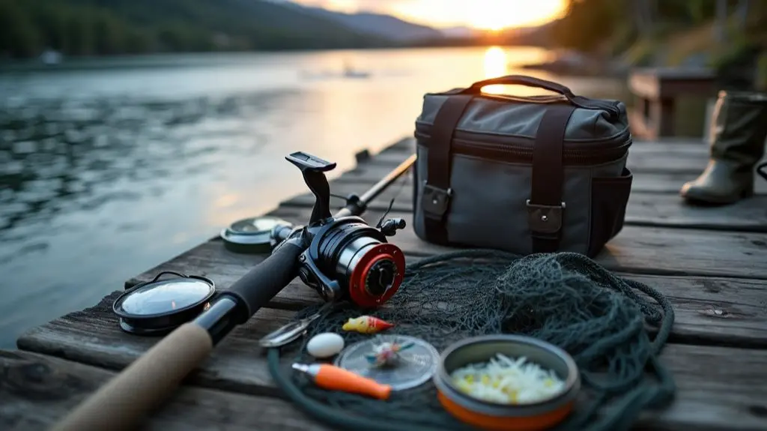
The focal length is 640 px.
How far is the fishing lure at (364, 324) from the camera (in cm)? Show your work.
Opposite edges: (342, 325), (394, 325)
True size: about 4.1 cm
Apparent size = 394 - 342 = 52 px
Depth = focal length * true size / apparent size = 640 * 4.1 / 52 = 50.5 cm
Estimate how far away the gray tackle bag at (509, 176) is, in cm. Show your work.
Opposite edges: (413, 174), (631, 174)
True size: about 22.9 cm
Apparent size = 631 - 413 = 218 px
Depth = focal length * true size / apparent size = 640 * 22.9 / 218 = 67.2 cm
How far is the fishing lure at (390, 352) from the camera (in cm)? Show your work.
Opposite edges: (374, 365), (412, 341)
True size: about 3.1 cm
Apparent size = sqrt((412 - 374)^2 + (365 - 341)^2) = 45 px
Depth = focal length * true size / apparent size = 640 * 3.1 / 45 = 44.1 cm
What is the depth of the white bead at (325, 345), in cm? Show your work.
Opposite edges: (306, 350), (344, 340)
True size: about 2.8 cm
Apparent size = sqrt((344 - 306)^2 + (350 - 340)^2) = 39 px
Depth = focal length * true size / apparent size = 640 * 2.8 / 39 = 45.9 cm
